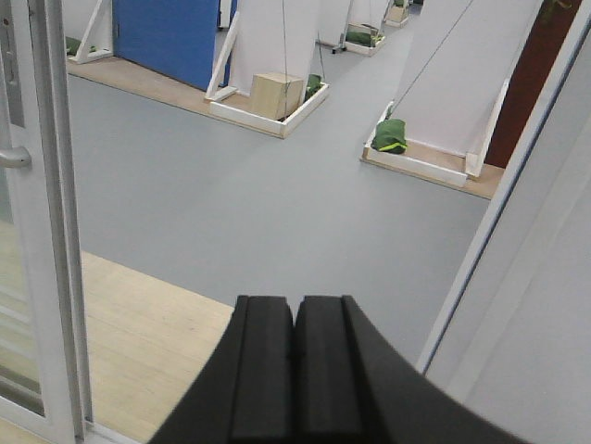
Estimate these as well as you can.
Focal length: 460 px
**Question:** Taking depth into account, what's the distance between point (216, 258) and point (338, 183)? No need to be exact.
**Answer:** 0.9 m

**Question:** Is point (338, 183) or point (522, 334) the nearer one?
**Answer:** point (522, 334)

**Question:** camera to point (336, 206) distance pls
No need to be exact.
**Answer:** 2.2 m

**Question:** If I'm looking through this camera, how far away is point (577, 69)? No need to be exact.
**Answer:** 0.4 m

**Question:** How much farther away does point (216, 258) sit than point (73, 400)? No need to be exact.
**Answer:** 0.8 m

**Question:** How far does the camera sit from point (349, 288)? No need to be exact.
**Answer:** 1.7 m

